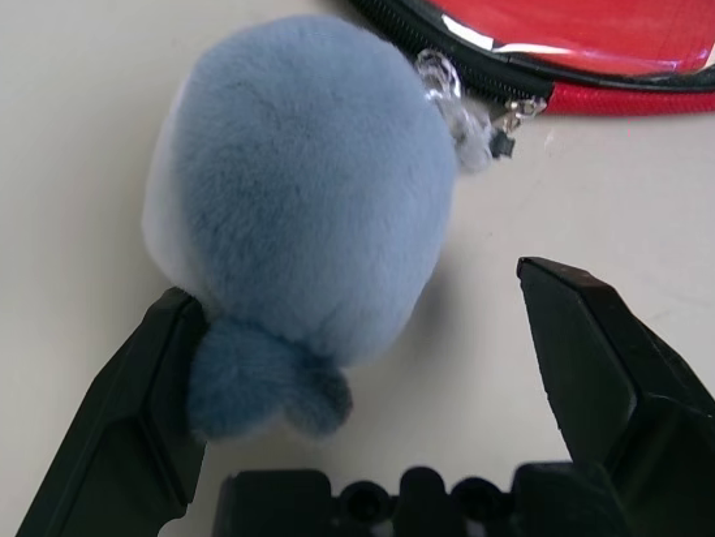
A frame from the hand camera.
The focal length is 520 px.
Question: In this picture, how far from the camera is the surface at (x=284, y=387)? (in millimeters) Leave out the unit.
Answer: 93

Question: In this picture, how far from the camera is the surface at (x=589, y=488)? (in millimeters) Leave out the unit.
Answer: 62

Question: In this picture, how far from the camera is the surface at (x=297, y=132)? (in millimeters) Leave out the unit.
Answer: 95

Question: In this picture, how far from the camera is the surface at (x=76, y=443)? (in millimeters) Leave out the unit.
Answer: 69

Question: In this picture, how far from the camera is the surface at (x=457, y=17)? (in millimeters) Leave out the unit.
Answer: 153

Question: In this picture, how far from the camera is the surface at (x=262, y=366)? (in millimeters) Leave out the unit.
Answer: 92

